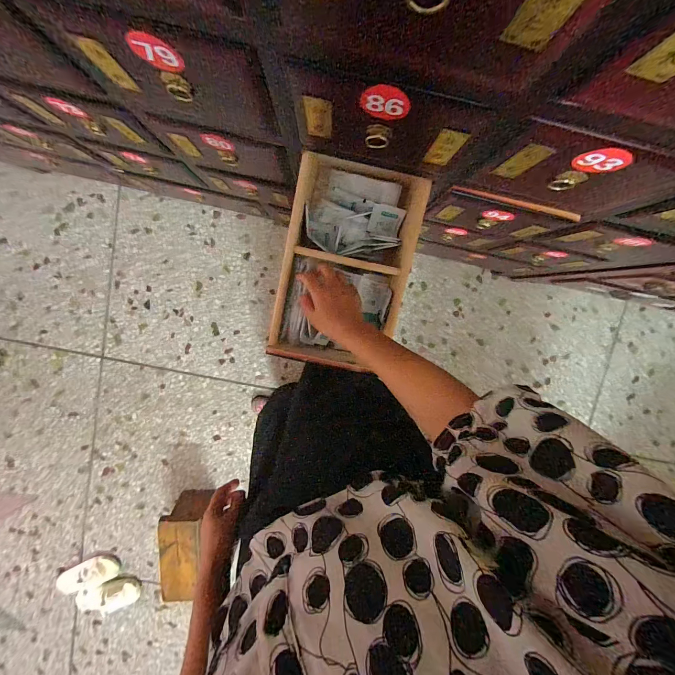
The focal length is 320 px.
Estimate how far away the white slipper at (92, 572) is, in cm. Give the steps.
Edges: (56, 589), (119, 560)
True size parallel to the image plane ≈ 27.1 cm
Size in the image = √((119 − 56)² + (589 − 560)²) = 69 px
Distance from the camera = focal length × true size / size in the image = 320 × 27.1 / 69 = 125.7 cm
